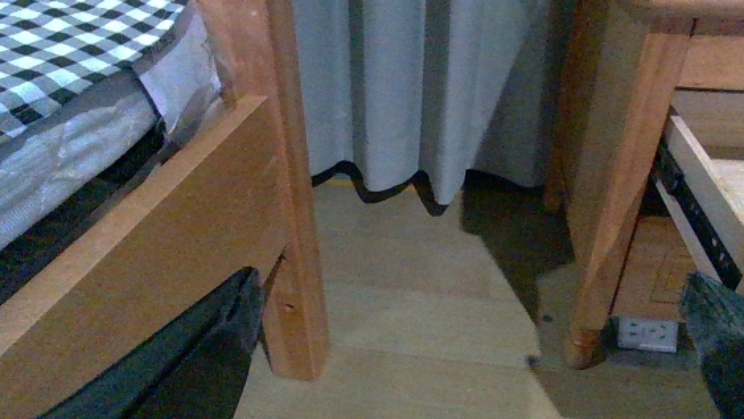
### The wooden bed post at <259, 54>: how far in front of the fingers, along the direction the hand points?
343 mm

### The gripper must shift which way to line up with the wooden bed post at <259, 54>, left or right?
left

### Could you tell me how far to the left or right the checked bed cover at <79, 21> is from the fingers?
222 mm left

### Determine the axial distance between the fingertips and the checked bed cover at <79, 21>.
254 mm

